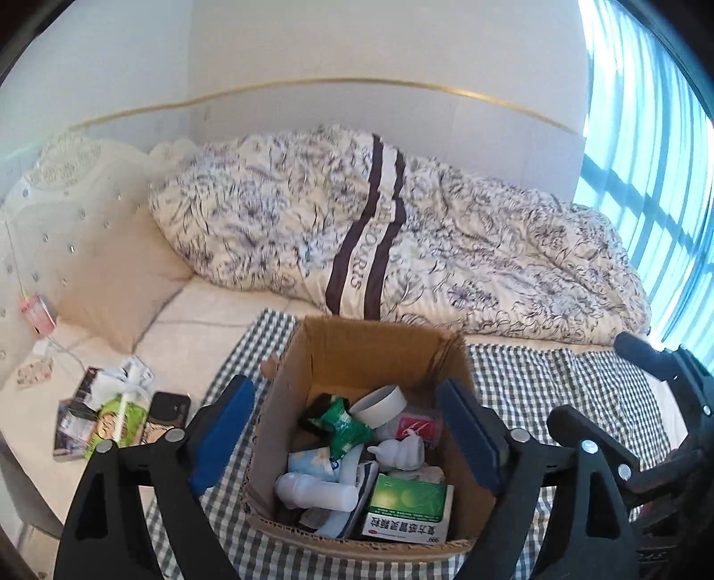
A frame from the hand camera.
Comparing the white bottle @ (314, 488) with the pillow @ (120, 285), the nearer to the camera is the white bottle.
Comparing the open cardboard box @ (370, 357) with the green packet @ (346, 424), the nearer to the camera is the green packet.
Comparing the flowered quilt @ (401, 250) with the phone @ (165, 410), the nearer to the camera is the phone.
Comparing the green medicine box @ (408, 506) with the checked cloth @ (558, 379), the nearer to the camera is the green medicine box.
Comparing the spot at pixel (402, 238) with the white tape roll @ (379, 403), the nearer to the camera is the white tape roll @ (379, 403).
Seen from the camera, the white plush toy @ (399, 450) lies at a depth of 30 cm.
